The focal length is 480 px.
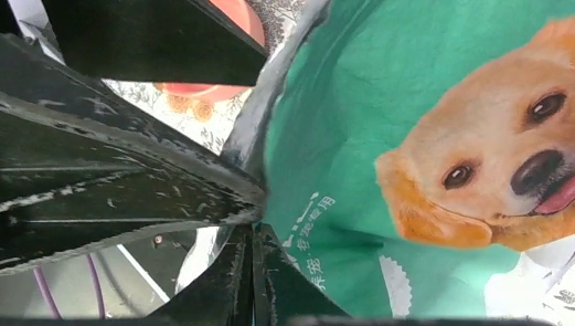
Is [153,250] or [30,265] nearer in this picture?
[30,265]

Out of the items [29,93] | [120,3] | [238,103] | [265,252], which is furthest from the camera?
[238,103]

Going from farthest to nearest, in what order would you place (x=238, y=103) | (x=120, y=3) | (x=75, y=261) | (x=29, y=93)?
1. (x=75, y=261)
2. (x=238, y=103)
3. (x=120, y=3)
4. (x=29, y=93)

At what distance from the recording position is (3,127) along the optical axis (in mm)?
103

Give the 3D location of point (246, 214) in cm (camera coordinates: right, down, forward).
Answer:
(-1.1, 1.4, 13.1)

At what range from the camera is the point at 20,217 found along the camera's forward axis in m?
0.125

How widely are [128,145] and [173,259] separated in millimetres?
479

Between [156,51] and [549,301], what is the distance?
39.1cm

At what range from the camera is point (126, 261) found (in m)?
0.596

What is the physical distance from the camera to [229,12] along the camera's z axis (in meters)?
0.530

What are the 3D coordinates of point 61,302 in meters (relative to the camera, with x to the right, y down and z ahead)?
(-0.314, 0.193, 0.636)

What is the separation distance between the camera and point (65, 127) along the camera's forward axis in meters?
0.098

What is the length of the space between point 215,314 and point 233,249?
0.039 metres

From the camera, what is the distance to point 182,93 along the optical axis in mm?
507

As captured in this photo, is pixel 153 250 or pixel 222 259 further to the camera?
pixel 153 250

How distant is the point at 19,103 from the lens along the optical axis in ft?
0.291

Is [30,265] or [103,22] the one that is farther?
[103,22]

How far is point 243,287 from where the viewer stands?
95 millimetres

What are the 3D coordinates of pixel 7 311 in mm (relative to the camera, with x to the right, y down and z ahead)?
(-421, 222, 681)

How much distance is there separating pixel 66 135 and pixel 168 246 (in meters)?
0.481

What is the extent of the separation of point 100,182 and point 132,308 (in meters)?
0.521

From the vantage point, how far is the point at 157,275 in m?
0.568
